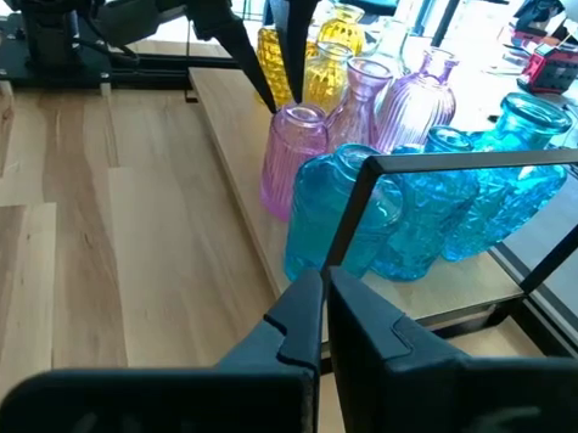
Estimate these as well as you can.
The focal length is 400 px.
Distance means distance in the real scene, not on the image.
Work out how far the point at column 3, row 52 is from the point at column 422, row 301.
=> About 54.6 cm.
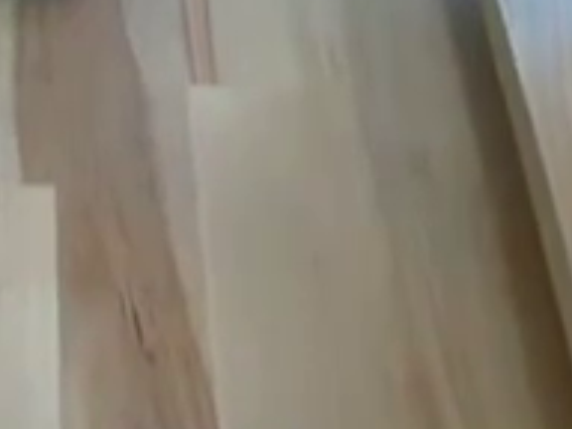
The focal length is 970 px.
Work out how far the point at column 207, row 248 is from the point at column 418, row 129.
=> About 10.3 cm.
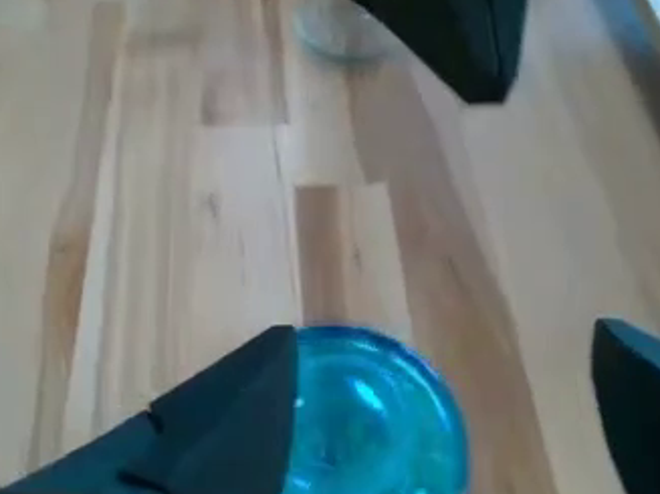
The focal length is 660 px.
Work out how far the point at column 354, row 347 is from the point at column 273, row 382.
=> About 8.6 cm.
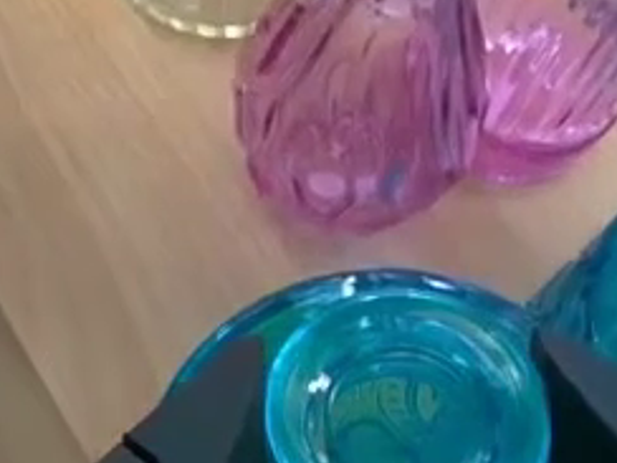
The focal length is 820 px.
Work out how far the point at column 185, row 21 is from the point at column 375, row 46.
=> About 9.3 cm.
